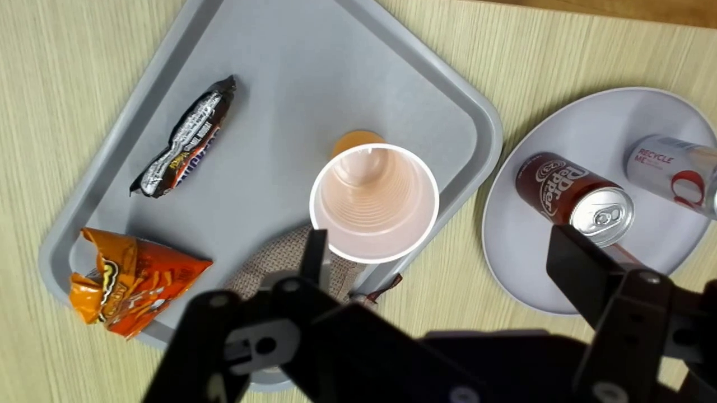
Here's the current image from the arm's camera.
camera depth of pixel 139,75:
355 mm
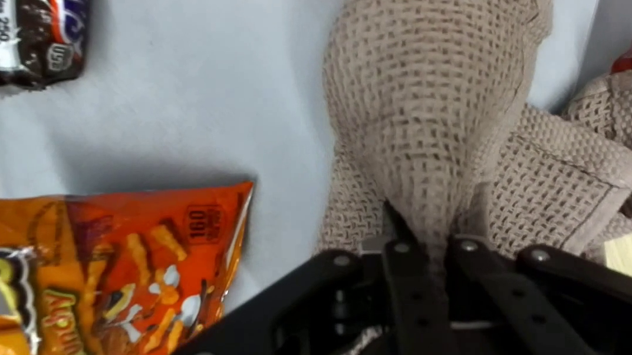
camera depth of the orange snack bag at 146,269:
169 mm
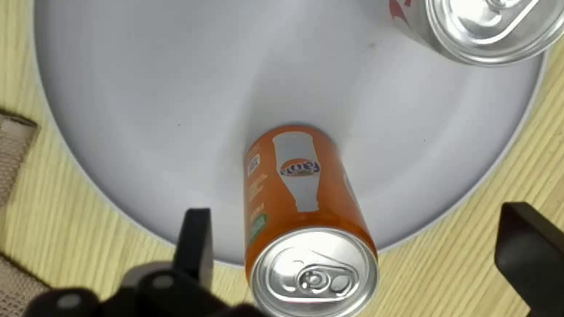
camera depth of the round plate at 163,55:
283 mm
